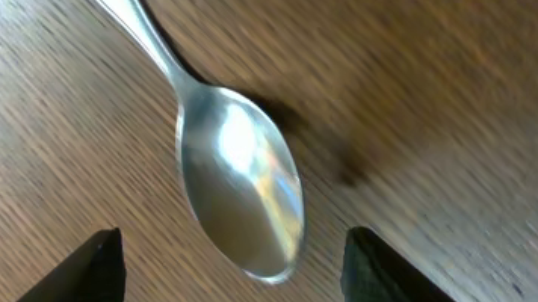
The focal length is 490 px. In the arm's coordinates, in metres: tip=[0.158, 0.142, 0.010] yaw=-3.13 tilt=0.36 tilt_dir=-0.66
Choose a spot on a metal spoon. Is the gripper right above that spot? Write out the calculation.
Metal spoon: pixel (236, 172)
Going straight down, the gripper lands at: (250, 223)
Offset right in the picture ≈ -0.004 m
Offset up in the picture ≈ 0.011 m
Picture right, in the arm's axes = (cos(yaw), sin(yaw)) = (cos(-3.13), sin(-3.13)) = (-1.000, -0.012)
Picture up, in the arm's axes = (-sin(yaw), cos(yaw)) = (0.012, -1.000)
Move = offset right × picture right + offset up × picture up = -0.004 × (-1.000, -0.012) + 0.011 × (0.012, -1.000) = (0.004, -0.011) m
Target = tip + move = (0.158, 0.142) + (0.004, -0.011) = (0.162, 0.131) m
Length of the move = √(0.004² + (-0.011)²) = 0.012 m
Lined up (within 0.02 m)? 0.012 < 0.02, so yes
